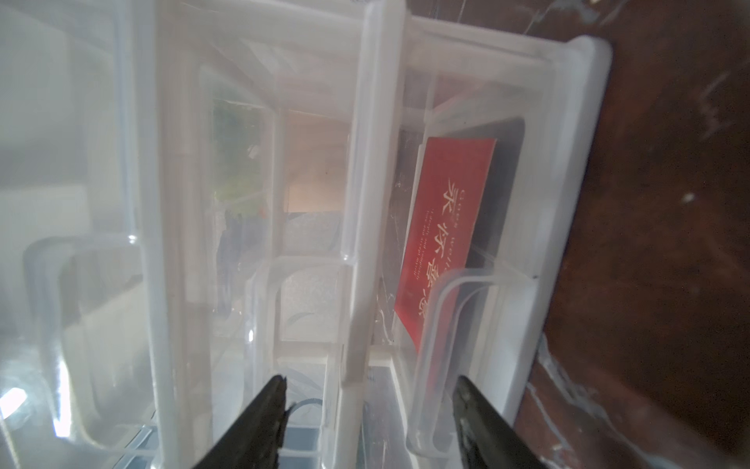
> Tell me how far the end effector's fingertips are from the red card.
Options: 10.0 centimeters | 14.4 centimeters | 4.7 centimeters | 6.9 centimeters
10.0 centimeters
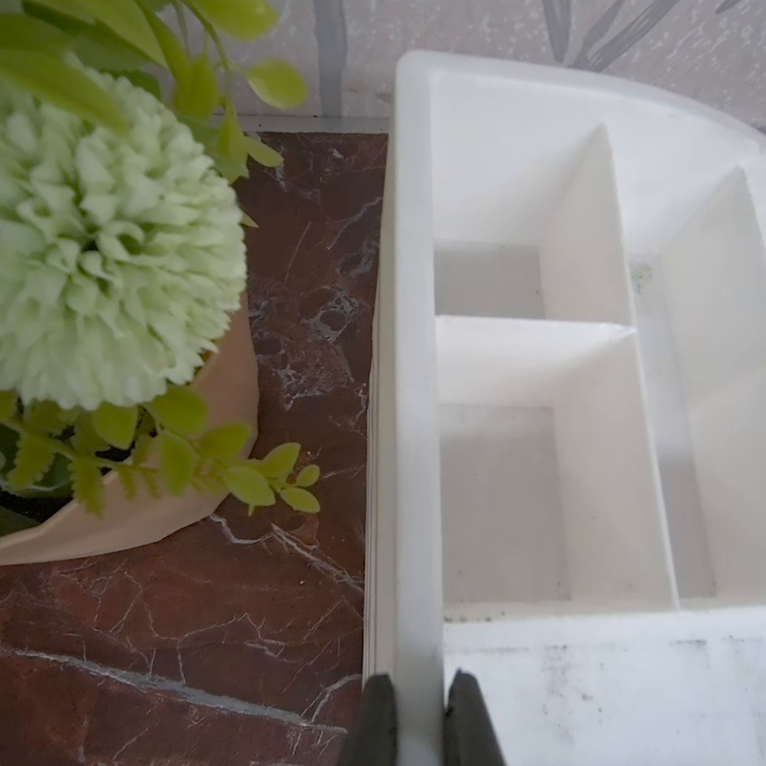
> Tell me how far the end effector's fingertips are from the white organiser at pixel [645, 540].
Options: 13.9 centimeters | 19.9 centimeters | 9.8 centimeters | 6.8 centimeters
6.8 centimeters
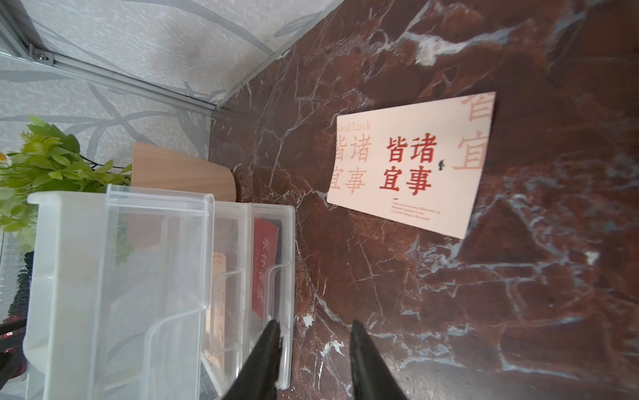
> Tell me how far the end effector's fingertips are from the red card at pixel [260, 247].
Options: 39.9 centimeters | 72.9 centimeters | 21.8 centimeters
21.8 centimeters
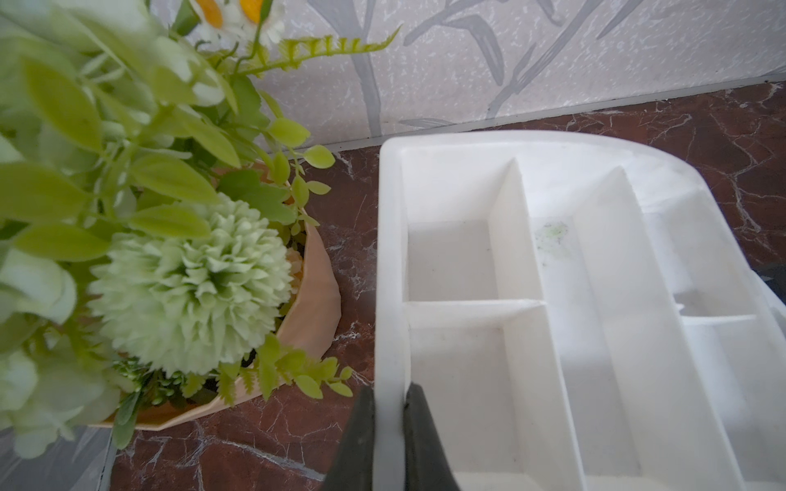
> Tell me how far the end effector's fingertips are from the white organiser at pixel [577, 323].
Options: 6.3 centimeters | 33.9 centimeters | 19.4 centimeters | 11.1 centimeters
11.1 centimeters
